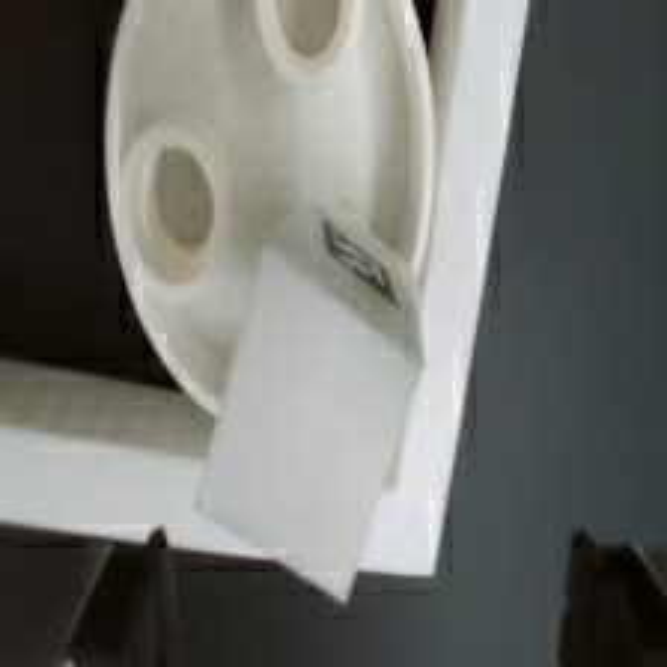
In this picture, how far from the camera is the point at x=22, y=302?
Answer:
17.3 centimetres or so.
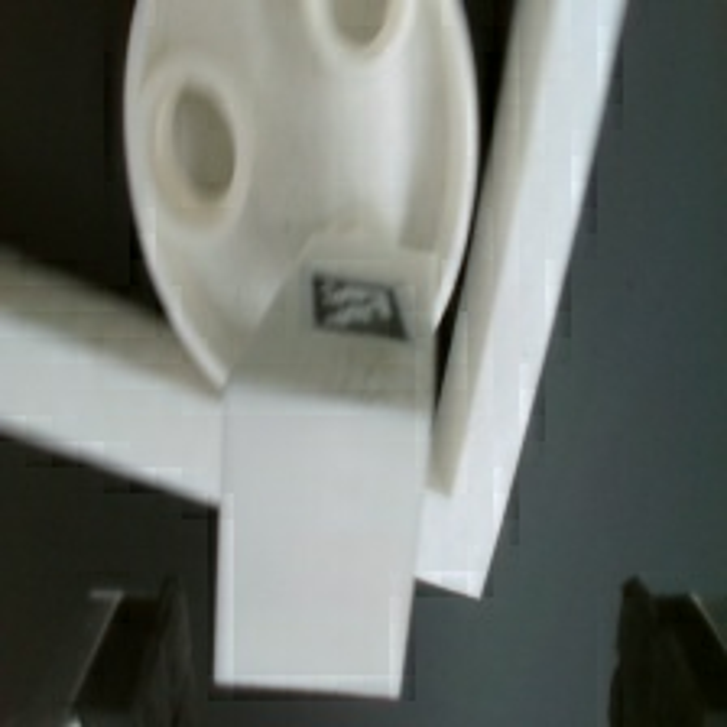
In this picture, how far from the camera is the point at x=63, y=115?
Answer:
16.2 centimetres or so.
